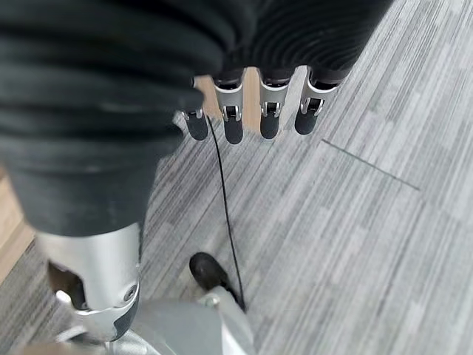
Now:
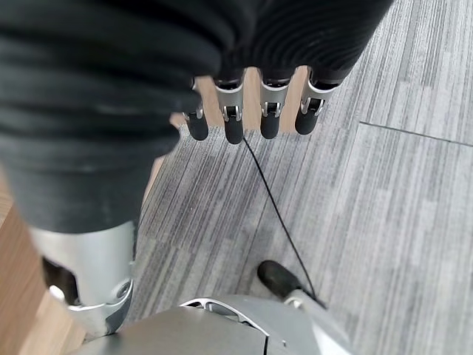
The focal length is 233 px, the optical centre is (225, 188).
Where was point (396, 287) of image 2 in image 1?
[313, 299]
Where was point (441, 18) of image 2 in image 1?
[422, 59]
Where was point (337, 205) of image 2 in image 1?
[281, 213]
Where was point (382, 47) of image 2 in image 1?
[362, 72]
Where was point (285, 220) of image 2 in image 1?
[230, 217]
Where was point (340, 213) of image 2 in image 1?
[282, 221]
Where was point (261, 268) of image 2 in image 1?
[194, 258]
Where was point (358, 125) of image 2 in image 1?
[319, 142]
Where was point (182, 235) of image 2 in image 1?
hidden
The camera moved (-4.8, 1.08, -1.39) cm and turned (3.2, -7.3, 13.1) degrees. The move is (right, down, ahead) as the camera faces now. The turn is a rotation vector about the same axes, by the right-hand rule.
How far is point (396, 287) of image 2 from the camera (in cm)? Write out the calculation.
Match in image 1: (313, 299)
Lens distortion: small
Without the rotation = (313, 299) rotated by (-3.2, 7.3, -13.1) degrees = (379, 295)
Disparity in x = 379 - 396 = -17 px
Pixels from centre = 379 - 225 = 154 px
Depth = (focal length * move right - pixels from centre * move ahead) / disparity = (233 * (-4.8) - 154 * (-1.39)) / (-17) = (-1118.4 - (-214.06)) / (-17) = -904.34 / (-17) = 53.2 cm
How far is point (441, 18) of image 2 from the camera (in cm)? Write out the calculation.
Match in image 1: (422, 59)
Lens distortion: too large to triangulate
Depth by eye: about 67.8 cm
